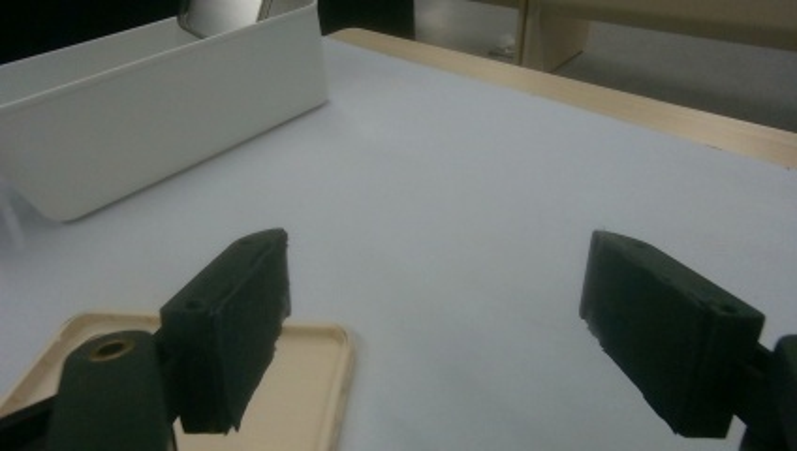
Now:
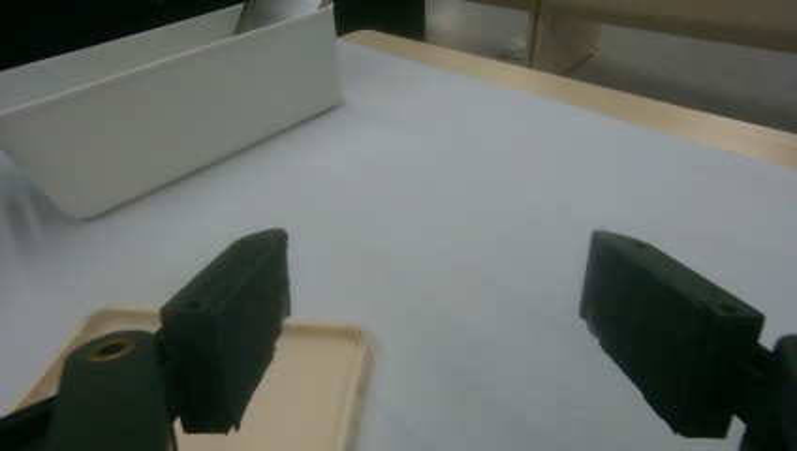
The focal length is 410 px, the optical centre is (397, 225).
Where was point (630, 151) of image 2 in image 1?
[614, 147]
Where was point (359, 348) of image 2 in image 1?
[343, 348]
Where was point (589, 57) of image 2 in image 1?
[578, 54]
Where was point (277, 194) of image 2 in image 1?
[262, 194]
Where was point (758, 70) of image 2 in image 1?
[743, 66]
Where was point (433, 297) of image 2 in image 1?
[417, 296]
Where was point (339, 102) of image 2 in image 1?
[326, 100]
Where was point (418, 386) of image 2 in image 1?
[402, 385]
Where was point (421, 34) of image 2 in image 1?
[411, 32]
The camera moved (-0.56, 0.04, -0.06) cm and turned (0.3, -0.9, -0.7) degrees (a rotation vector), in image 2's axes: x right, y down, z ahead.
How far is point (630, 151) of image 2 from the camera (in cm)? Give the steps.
Match in image 1: (614, 147)
Lens distortion: small
Without the rotation = (614, 147) rotated by (-0.3, 0.9, 0.7) degrees = (623, 151)
Disparity in x = 623 − 630 = -7 px, too small to triangulate
Depth ≈ 31.8 cm
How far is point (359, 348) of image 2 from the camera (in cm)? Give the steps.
Match in image 1: (343, 348)
Lens distortion: small
Without the rotation = (343, 348) rotated by (-0.3, 0.9, 0.7) degrees = (348, 349)
Disparity in x = 348 − 359 = -11 px
Pixels from centre = 348 − 397 = -49 px
Depth = (focal length × move right − pixels from centre × move ahead) ÷ disparity = (410 × (-0.56) − (-49) × (-0.06)) ÷ (-11) = (-229.6 − 2.94) ÷ (-11) = -232.54 ÷ (-11) = 21.1 cm
